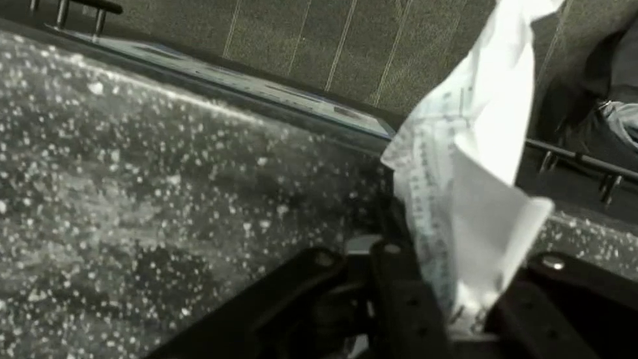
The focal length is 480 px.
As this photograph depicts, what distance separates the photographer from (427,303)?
3.84 inches

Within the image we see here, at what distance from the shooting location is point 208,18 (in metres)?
0.99

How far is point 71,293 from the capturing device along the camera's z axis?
0.19 metres

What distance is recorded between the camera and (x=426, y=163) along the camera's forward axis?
14.0 cm

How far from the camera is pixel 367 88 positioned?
100.0 cm

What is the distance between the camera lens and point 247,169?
174 mm

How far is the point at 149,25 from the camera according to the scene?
39.30 inches

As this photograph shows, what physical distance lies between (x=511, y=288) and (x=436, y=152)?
0.154 ft

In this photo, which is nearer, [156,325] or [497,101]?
[497,101]

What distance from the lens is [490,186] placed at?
0.387 ft

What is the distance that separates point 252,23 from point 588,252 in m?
0.92

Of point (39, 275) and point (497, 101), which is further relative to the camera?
point (39, 275)

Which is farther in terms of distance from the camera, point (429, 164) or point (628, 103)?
point (628, 103)

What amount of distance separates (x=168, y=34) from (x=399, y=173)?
96.3 cm

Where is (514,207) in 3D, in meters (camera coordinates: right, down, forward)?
(0.045, 0.006, 0.111)

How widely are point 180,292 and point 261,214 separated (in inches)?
1.76

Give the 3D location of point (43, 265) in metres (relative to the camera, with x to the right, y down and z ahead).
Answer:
(-0.106, 0.033, 0.185)

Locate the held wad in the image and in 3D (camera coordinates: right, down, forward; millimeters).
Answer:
(474, 180), at (39, 0, 122)
